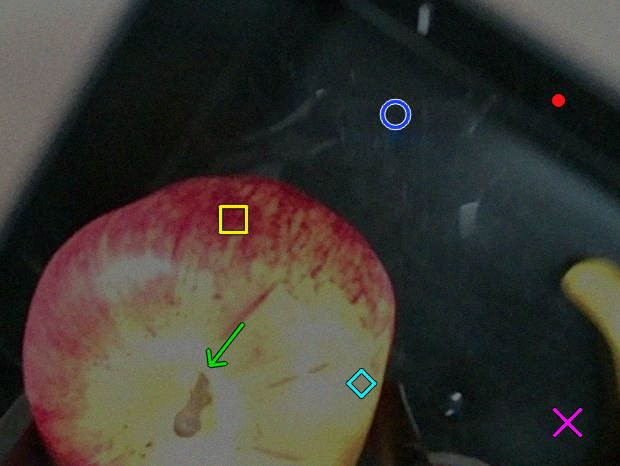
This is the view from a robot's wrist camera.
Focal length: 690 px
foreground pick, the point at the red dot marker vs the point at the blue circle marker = The point at the red dot marker.
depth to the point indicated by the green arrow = 0.115 m.
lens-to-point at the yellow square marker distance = 0.120 m.
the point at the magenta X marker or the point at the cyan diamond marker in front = The point at the cyan diamond marker.
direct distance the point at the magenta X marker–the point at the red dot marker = 0.132 m.
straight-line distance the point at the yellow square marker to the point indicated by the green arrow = 0.025 m.
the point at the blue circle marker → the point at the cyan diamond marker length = 0.163 m.
